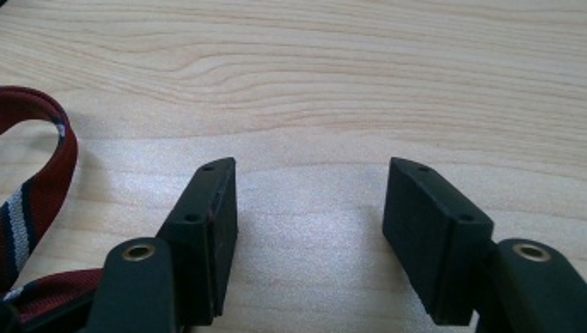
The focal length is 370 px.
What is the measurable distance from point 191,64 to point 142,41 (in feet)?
0.083

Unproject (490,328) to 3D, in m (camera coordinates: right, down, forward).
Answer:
(0.035, 0.028, 0.065)

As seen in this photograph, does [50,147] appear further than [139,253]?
Yes

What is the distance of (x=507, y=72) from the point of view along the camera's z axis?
148mm

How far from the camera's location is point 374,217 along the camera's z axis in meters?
0.114

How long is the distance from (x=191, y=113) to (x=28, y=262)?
68mm

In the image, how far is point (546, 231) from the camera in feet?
0.374

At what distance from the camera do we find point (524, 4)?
0.170 m

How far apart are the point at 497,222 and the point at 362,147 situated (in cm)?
4.7

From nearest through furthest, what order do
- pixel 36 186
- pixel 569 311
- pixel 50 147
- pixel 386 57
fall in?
pixel 569 311
pixel 36 186
pixel 50 147
pixel 386 57

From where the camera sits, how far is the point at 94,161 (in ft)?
0.395

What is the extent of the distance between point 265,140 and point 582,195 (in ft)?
0.341

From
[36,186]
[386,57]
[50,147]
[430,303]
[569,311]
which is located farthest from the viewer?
[386,57]

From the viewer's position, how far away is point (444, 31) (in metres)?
0.158

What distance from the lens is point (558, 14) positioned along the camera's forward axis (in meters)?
0.167

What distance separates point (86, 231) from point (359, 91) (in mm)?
103

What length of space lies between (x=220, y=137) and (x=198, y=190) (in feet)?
0.164

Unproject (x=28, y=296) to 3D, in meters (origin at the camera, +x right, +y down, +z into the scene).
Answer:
(-0.059, 0.029, 0.079)

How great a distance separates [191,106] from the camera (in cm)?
13.3

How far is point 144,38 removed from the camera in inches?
5.96

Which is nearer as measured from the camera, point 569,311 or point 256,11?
point 569,311

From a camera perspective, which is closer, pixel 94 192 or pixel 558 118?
pixel 94 192

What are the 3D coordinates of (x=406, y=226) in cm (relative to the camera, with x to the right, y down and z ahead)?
(2.6, 1.4, 8.5)
